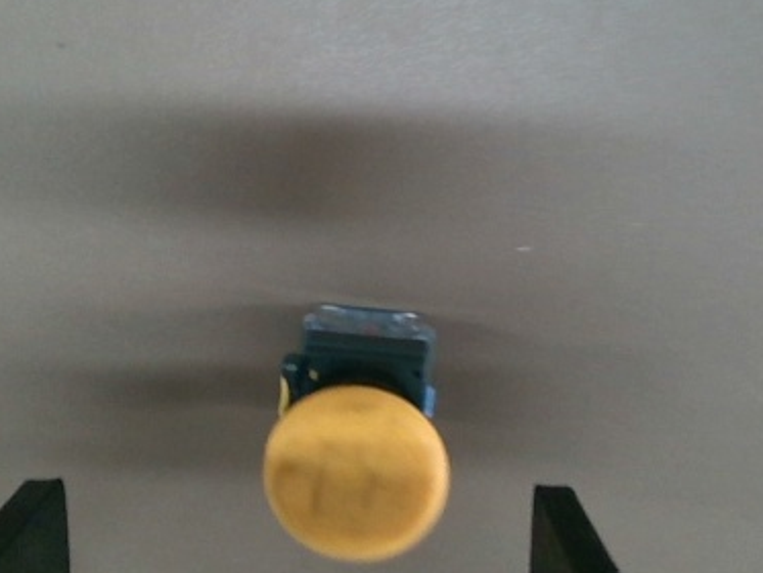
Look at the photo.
To pick up the yellow button, how wide is it across?
a: 2 centimeters
b: 4 centimeters
c: 8 centimeters
d: 1 centimeter
b

What's the range from the camera to the yellow button?
a: 16 centimeters
b: 32 centimeters
a

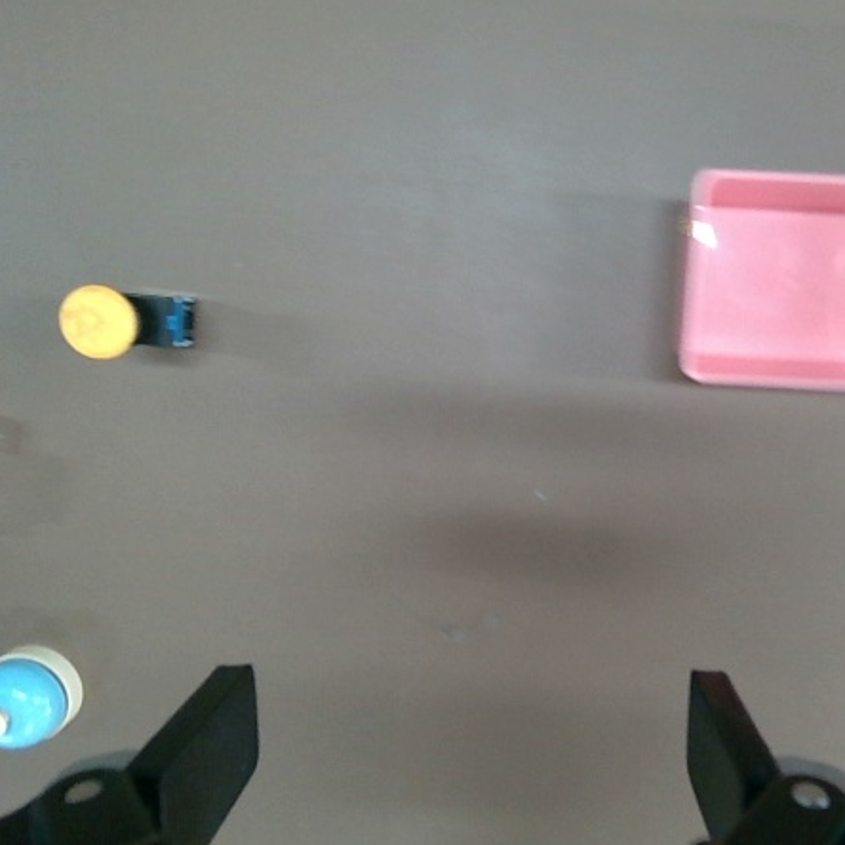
What's the range from the camera to the pink box?
a: 45 centimeters
b: 16 centimeters
c: 27 centimeters
d: 75 centimeters
a

